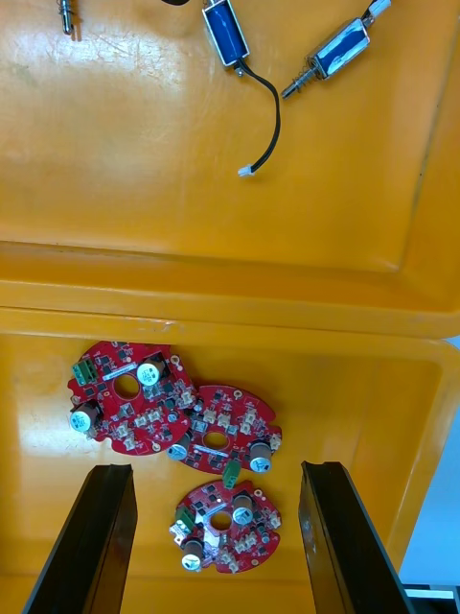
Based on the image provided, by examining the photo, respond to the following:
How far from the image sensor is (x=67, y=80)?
0.715ft

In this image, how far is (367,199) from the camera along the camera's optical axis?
245 millimetres

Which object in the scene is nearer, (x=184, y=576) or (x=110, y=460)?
(x=110, y=460)

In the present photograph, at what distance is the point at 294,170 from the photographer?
0.238 m

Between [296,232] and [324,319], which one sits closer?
[324,319]

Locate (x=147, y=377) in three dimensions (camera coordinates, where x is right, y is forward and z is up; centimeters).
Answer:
(-4.9, 24.9, -5.3)

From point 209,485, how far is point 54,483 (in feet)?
0.424

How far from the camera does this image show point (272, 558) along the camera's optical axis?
34.1 centimetres

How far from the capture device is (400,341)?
0.206 metres

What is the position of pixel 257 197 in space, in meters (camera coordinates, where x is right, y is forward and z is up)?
(0.023, 0.243, 0.065)

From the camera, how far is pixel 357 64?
220 millimetres

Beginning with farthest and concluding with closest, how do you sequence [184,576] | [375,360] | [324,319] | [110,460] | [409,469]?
[184,576]
[110,460]
[375,360]
[409,469]
[324,319]

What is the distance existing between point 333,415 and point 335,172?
0.182m

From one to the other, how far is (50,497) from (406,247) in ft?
1.125

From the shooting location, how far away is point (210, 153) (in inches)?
9.20

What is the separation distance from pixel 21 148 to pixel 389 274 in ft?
0.828

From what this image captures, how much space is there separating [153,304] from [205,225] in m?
0.076

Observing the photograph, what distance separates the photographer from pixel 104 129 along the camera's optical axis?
0.227 meters

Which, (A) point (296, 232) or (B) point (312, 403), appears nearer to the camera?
(A) point (296, 232)

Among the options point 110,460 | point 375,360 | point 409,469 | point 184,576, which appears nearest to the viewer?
point 409,469

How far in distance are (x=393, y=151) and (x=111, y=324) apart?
202 millimetres

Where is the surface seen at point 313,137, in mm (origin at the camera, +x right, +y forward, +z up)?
(58, 233, 99)

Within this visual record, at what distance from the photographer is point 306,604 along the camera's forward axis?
1.099 feet
